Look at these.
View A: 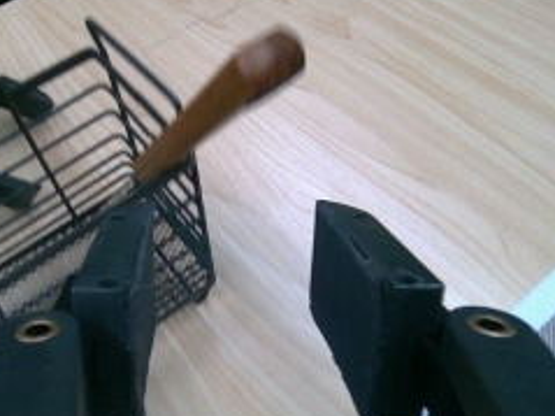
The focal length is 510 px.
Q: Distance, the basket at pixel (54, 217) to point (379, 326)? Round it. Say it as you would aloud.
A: twenty-seven centimetres
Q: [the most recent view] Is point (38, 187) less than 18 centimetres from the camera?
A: no
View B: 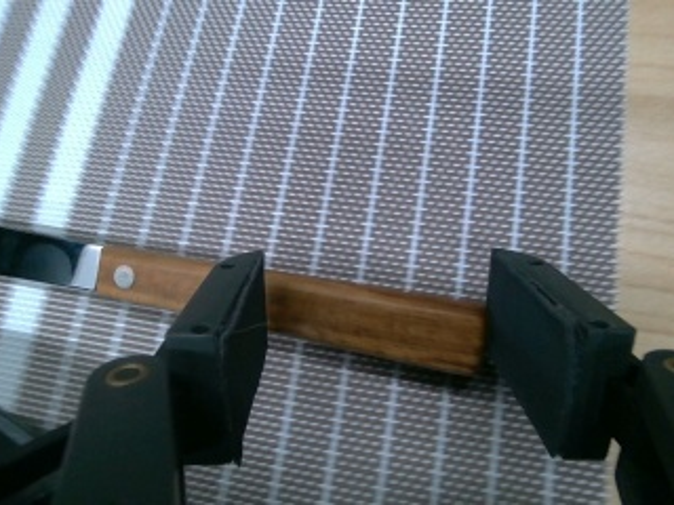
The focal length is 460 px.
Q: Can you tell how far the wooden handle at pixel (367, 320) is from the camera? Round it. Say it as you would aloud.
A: eleven centimetres
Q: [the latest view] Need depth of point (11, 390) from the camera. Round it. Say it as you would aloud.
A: thirteen centimetres
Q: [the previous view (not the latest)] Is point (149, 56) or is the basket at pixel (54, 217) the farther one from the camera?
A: point (149, 56)
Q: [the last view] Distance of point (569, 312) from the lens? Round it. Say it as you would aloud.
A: seven centimetres
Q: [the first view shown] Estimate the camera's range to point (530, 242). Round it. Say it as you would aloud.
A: thirty centimetres
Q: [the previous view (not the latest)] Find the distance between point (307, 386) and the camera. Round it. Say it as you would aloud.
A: twenty-five centimetres
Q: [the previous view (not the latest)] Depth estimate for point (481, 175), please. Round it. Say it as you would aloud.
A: thirty-three centimetres
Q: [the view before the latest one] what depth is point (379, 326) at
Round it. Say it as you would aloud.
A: eight centimetres
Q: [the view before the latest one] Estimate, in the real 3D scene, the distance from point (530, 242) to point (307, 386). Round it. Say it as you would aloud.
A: fifteen centimetres
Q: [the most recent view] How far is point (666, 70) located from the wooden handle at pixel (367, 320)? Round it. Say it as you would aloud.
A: eleven centimetres
